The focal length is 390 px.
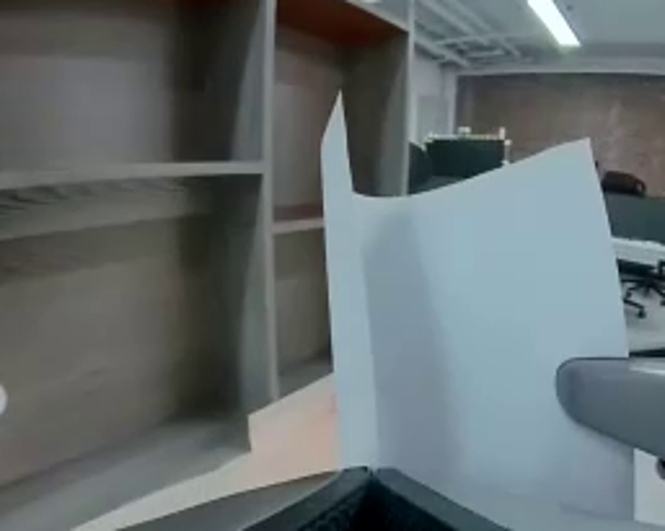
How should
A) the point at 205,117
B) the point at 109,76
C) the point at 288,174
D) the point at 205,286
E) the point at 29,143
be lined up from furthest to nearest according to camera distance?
the point at 288,174, the point at 205,286, the point at 205,117, the point at 109,76, the point at 29,143

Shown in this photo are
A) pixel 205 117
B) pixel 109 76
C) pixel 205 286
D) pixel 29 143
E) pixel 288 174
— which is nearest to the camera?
pixel 29 143

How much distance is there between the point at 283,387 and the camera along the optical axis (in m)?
0.61

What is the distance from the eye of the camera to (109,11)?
0.36 m

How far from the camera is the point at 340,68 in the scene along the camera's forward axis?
607mm

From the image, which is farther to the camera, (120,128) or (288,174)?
(288,174)

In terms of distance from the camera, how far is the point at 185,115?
17.66 inches

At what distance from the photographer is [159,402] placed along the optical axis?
497 mm

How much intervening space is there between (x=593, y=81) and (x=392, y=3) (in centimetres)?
474.8

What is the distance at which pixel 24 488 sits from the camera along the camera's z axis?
35.6cm

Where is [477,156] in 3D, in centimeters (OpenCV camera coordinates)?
(99.0, -75.7, 252.7)

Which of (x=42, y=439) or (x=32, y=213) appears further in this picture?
(x=42, y=439)

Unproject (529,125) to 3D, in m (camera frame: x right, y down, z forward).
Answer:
(2.418, -1.761, 4.350)

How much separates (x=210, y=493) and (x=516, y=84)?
531.8cm

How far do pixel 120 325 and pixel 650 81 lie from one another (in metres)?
5.29

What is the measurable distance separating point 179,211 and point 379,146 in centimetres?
31.3

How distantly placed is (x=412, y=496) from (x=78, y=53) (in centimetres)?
47.8

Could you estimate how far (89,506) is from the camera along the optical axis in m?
0.35

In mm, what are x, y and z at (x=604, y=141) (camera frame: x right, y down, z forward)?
(3135, -1476, 3825)

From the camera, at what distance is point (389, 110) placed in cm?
56.9

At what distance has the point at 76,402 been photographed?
416 millimetres

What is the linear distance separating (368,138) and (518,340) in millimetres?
516

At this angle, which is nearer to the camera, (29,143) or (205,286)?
(29,143)
